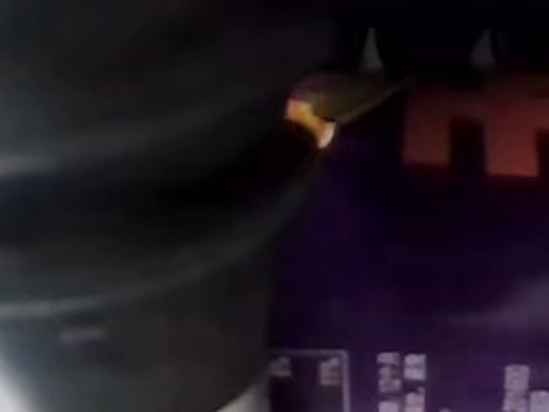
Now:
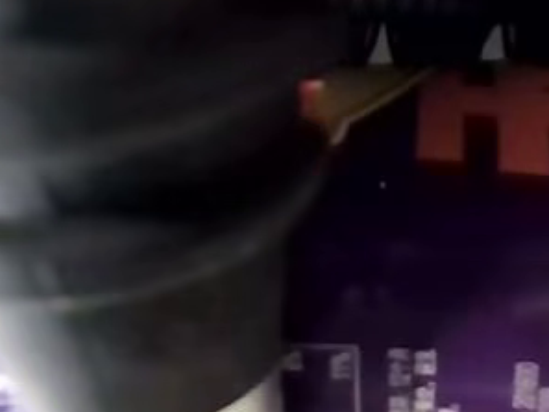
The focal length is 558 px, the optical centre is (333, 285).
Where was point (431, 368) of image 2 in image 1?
moved
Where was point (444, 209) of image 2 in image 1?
moved
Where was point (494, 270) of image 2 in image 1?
moved
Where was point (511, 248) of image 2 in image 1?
moved
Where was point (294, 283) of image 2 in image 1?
moved
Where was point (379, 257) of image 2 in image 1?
moved
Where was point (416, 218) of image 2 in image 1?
moved
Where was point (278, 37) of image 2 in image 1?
on the gripper
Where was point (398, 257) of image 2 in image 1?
moved
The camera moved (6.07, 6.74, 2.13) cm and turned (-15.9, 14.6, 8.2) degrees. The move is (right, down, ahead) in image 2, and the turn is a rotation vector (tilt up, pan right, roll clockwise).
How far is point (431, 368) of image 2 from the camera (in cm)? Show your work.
In image 1: it moved, so can't triangulate
Depth ≈ 7.1 cm
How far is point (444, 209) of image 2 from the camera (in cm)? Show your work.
In image 1: it moved, so can't triangulate
Depth ≈ 7.2 cm
